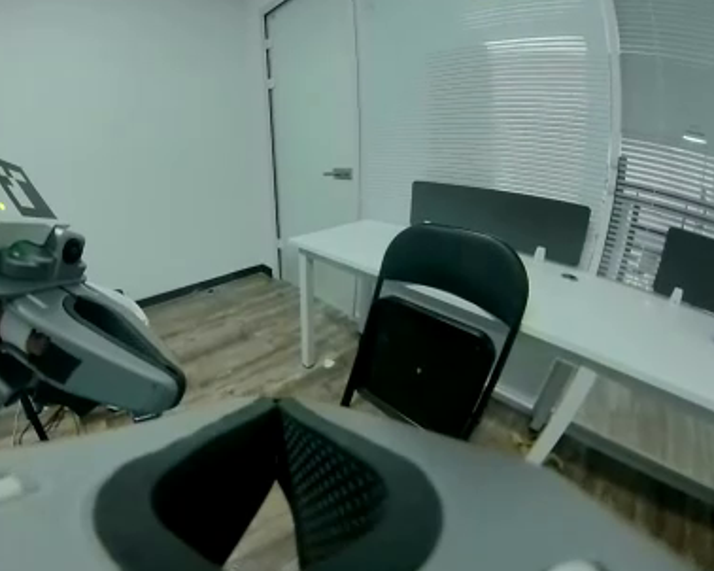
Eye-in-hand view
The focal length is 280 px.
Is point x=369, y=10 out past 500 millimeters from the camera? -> yes
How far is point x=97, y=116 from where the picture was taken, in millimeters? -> 1185
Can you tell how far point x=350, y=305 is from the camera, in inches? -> 81.0
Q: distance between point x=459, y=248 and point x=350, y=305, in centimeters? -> 133.2
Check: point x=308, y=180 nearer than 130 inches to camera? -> yes
